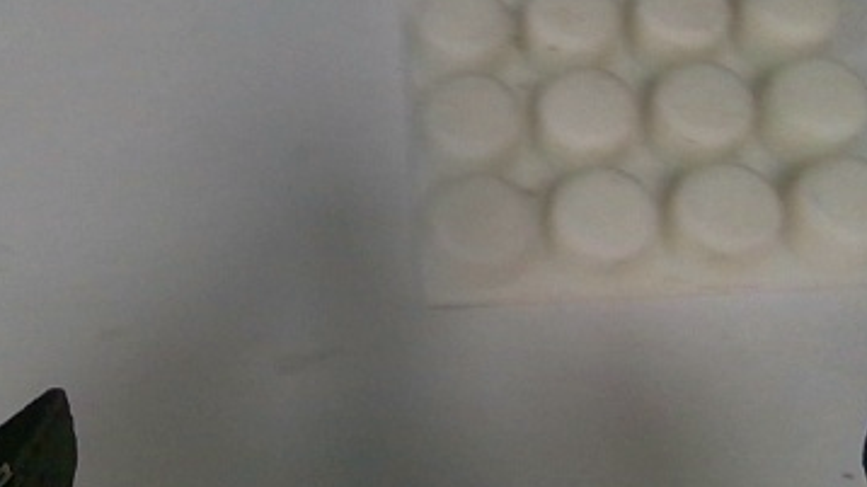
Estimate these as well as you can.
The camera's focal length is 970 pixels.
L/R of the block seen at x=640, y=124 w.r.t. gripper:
Right.
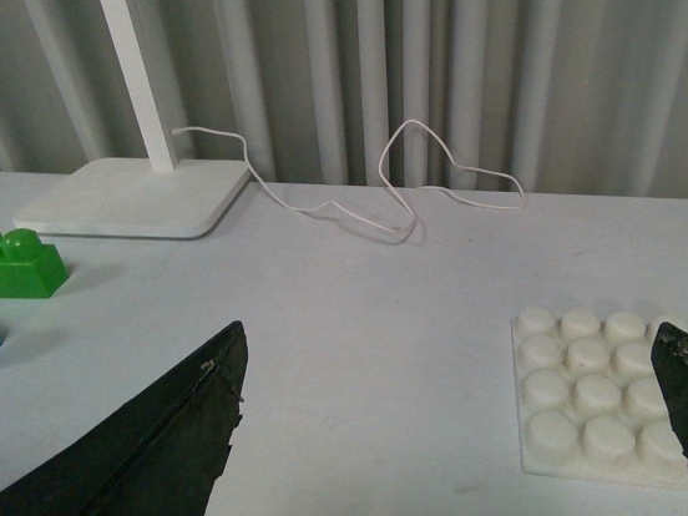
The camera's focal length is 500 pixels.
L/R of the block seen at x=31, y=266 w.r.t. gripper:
Left.
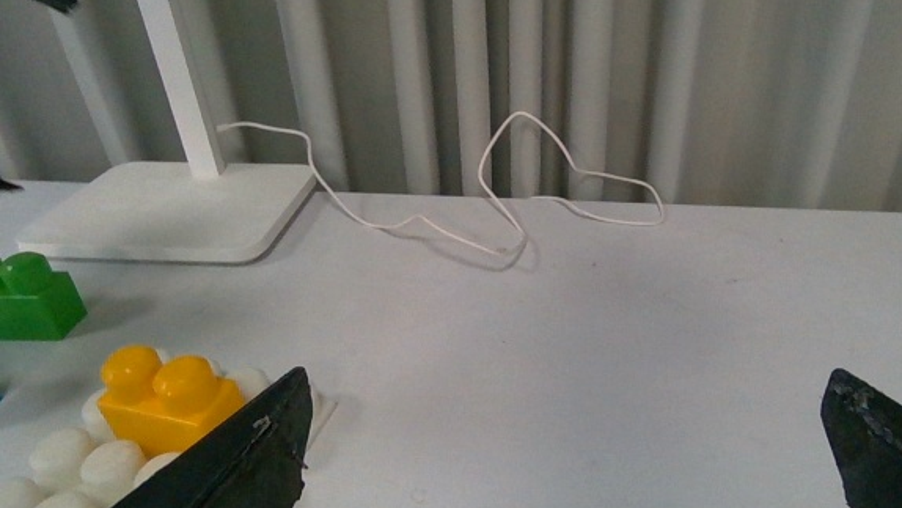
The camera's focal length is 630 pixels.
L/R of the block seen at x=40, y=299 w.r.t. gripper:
Left.
